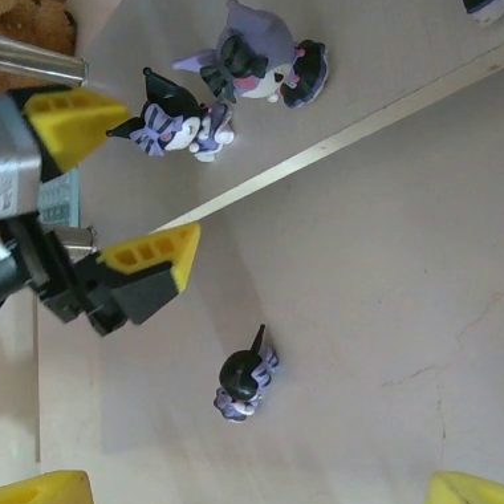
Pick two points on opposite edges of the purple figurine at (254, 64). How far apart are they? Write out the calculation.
Actual span ≈ 4.0 cm
Endpoints: (232, 102), (282, 20)
Span in pixels = √((282 − 232)² + (102 − 20)²) = 96 px
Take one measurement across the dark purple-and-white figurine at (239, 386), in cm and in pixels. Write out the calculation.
Actual span ≈ 5.9 cm
Endpoints: (224, 416), (263, 343)
Span in pixels = √((263 − 224)² + (416 − 343)²) = 83 px
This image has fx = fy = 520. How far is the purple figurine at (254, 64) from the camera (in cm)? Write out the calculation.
Depth = focal length × actual span / span in pixels = 520 × 4.0 / 96 = 21.7 cm
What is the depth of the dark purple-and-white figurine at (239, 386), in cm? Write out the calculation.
Depth = focal length × actual span / span in pixels = 520 × 5.9 / 83 = 37.0 cm
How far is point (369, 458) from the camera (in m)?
0.304
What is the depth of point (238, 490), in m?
0.401
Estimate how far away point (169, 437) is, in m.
0.483
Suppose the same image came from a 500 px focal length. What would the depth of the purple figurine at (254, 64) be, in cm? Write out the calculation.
Depth = focal length × actual span / span in pixels = 500 × 4.0 / 96 = 20.8 cm
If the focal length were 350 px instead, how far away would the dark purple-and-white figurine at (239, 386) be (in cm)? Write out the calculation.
Depth = focal length × actual span / span in pixels = 350 × 5.9 / 83 = 24.9 cm
